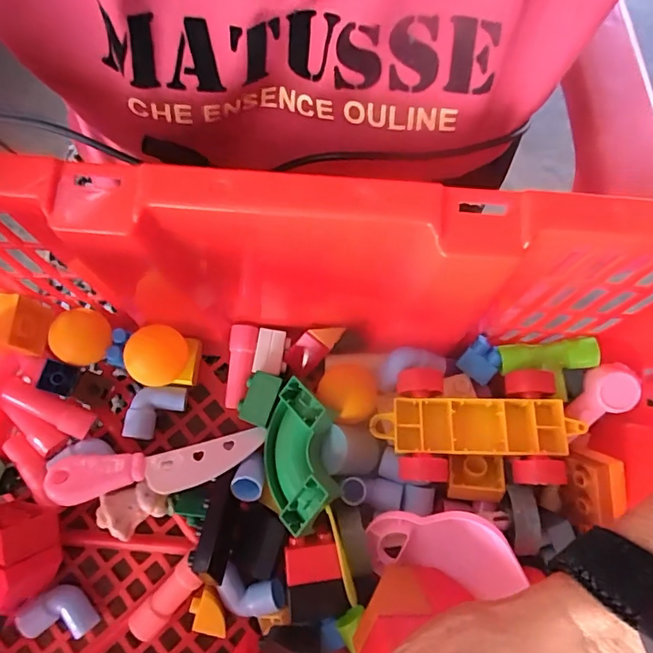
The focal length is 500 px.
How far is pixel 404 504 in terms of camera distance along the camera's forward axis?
0.303m

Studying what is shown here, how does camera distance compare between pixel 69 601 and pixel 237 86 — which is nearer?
pixel 237 86

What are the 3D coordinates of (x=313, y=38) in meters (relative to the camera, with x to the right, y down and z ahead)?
(-0.006, -0.131, 0.227)

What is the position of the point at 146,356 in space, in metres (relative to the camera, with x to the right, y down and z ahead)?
(-0.108, 0.018, 0.298)

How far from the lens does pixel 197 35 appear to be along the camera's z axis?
0.214 metres

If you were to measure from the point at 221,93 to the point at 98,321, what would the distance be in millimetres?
164

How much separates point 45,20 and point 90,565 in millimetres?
303

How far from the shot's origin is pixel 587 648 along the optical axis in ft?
0.470

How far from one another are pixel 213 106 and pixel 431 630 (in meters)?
0.240

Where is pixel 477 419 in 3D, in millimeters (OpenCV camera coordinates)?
(93, 57, 307)

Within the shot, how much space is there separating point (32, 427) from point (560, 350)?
0.330 m

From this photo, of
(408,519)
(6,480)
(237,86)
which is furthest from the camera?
(6,480)

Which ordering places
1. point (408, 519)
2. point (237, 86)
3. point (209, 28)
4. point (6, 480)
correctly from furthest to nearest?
point (6, 480) > point (408, 519) > point (237, 86) > point (209, 28)

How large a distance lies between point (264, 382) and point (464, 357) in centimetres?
13.0

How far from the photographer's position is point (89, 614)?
301 mm

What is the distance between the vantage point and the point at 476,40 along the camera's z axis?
0.671ft

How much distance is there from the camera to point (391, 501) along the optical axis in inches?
11.97

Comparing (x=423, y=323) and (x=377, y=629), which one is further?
(x=423, y=323)

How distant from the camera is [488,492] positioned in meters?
0.295

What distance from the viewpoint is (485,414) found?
12.03 inches

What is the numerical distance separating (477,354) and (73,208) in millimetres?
242

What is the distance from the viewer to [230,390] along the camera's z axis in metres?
0.327

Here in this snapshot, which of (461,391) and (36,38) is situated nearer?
(36,38)
